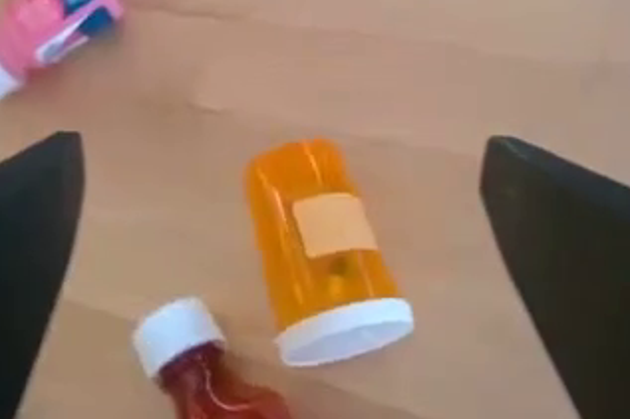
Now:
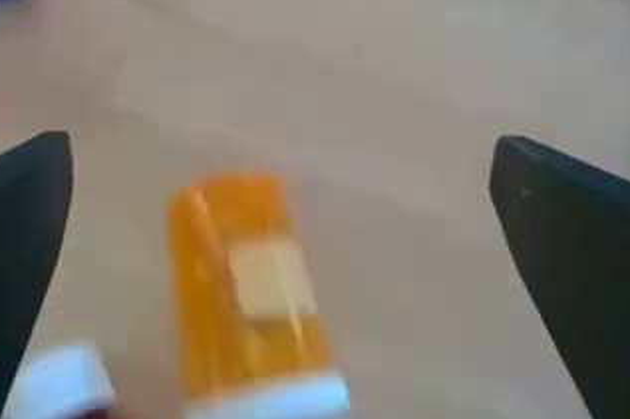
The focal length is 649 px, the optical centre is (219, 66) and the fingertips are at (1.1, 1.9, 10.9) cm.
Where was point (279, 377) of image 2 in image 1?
[351, 304]
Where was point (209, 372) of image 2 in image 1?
[294, 309]
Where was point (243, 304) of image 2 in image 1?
[306, 250]
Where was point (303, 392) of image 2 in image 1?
[369, 311]
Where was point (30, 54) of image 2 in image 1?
[126, 77]
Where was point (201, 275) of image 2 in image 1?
[276, 232]
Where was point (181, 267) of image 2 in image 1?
[260, 228]
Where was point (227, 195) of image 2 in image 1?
[286, 164]
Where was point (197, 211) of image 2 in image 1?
[262, 180]
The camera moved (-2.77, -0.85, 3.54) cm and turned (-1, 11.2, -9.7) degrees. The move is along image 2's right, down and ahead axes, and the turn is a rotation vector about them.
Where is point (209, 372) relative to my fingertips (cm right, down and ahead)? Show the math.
In image 1: (294, 309)
Lens distortion: small
Without the rotation = (294, 309) rotated by (1, -11.2, 9.7) degrees = (126, 295)
Parallax in x = 126 − 209 = -83 px
Pixels from centre = 126 − 219 = -93 px
Depth = (focal length × move right − pixels from centre × move ahead) / parallax = (649 × (-2.77) − (-93) × 3.54) / (-83) = (-1797.73 − (-329.22)) / (-83) = -1468.51 / (-83) = 17.7 cm
Right of the camera = (x − centre x) × depth / focal length = (209 − 219) × 17.7 / 649 = -0.3 cm
Down from the camera = (y − centre y) × depth / focal length = (372 − 66) × 17.7 / 649 = 8.3 cm
Offset = (right, down, depth) − fingertips = (-0.3, 8.3, 17.7) − (1.1, 1.9, 10.9) = (-1.4, 6.4, 6.8) cm
Between the fingers? no
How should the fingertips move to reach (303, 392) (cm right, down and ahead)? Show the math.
In image 1: (369, 311)
Lens distortion: small
Without the rotation = (369, 311) rotated by (1, -11.2, 9.7) degrees = (199, 304)
Parallax in x = 199 − 303 = -104 px
Pixels from centre = 199 − 219 = -20 px
Depth = (focal length × move right − pixels from centre × move ahead) / parallax = (649 × (-2.77) − (-20) × 3.54) / (-104) = (-1797.73 − (-70.8)) / (-104) = -1726.93 / (-104) = 16.6 cm
Right of the camera = (x − centre x) × depth / focal length = (303 − 219) × 16.6 / 649 = 2.1 cm
Down from the camera = (y − centre y) × depth / focal length = (392 − 66) × 16.6 / 649 = 8.3 cm
Offset = (right, down, depth) − fingertips = (2.1, 8.3, 16.6) − (1.1, 1.9, 10.9) = (1.0, 6.4, 5.7) cm
Between the fingers? no
